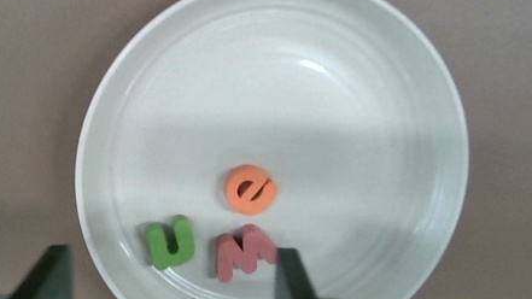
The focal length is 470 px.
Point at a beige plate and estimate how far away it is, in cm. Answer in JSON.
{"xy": [299, 98], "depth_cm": 24.5}
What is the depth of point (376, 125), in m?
0.250
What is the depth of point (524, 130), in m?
0.269
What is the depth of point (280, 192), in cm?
25.2
